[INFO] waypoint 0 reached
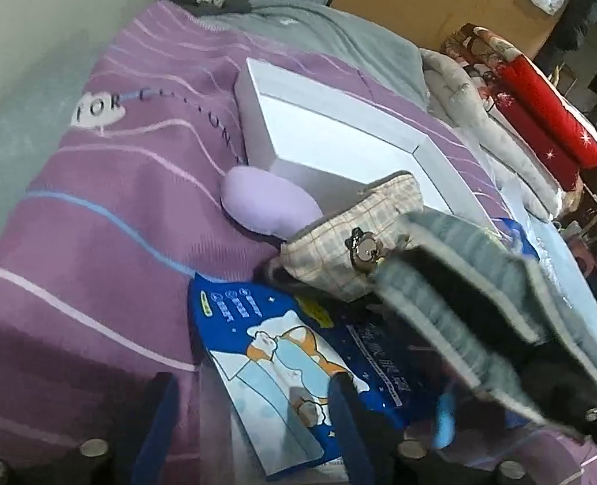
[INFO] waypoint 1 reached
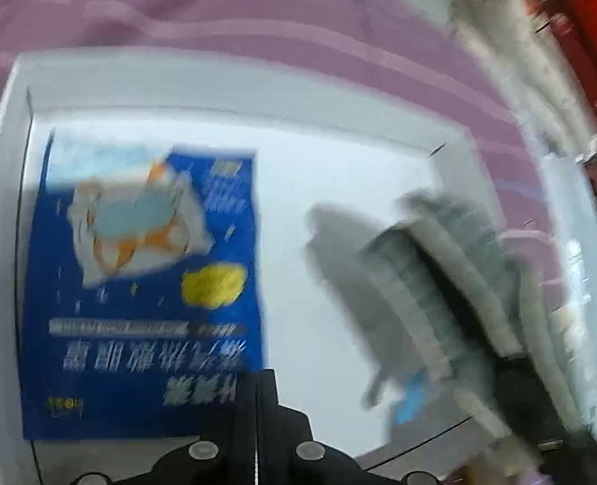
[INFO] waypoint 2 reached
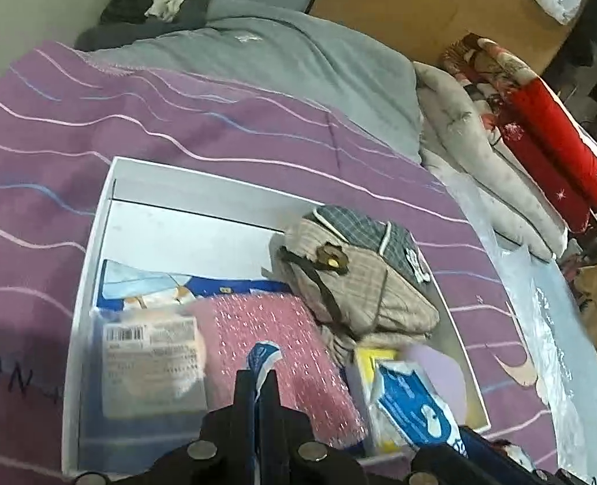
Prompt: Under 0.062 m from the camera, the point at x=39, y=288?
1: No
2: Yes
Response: 1

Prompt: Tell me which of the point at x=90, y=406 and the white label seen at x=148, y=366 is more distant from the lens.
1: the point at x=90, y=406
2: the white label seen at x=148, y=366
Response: 2

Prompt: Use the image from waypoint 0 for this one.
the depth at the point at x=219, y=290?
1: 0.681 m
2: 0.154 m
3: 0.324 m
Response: 2

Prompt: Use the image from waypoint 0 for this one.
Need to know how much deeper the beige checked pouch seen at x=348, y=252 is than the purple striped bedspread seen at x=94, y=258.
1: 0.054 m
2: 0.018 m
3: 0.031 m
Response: 1

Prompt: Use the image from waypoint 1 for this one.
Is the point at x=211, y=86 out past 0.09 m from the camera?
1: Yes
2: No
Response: 1

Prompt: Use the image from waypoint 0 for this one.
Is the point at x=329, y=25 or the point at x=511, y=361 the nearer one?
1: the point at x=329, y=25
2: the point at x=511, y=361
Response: 2

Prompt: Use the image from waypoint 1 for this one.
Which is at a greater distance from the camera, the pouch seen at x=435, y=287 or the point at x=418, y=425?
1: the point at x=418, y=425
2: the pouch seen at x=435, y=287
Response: 1

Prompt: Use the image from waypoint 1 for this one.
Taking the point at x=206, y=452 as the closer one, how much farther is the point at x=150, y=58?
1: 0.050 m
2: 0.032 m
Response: 1

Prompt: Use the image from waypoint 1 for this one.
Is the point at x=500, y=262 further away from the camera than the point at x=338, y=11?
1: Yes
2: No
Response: 2

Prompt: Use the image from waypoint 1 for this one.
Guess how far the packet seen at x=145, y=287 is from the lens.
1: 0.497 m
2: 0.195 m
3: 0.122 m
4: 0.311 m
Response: 3

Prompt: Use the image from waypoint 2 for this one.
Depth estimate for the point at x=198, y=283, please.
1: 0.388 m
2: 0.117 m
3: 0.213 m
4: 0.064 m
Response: 3

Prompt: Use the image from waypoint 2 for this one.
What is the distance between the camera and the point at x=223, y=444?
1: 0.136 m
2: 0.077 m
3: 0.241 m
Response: 2

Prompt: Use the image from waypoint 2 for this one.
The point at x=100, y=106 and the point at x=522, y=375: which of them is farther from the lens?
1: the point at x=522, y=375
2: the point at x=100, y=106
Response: 1

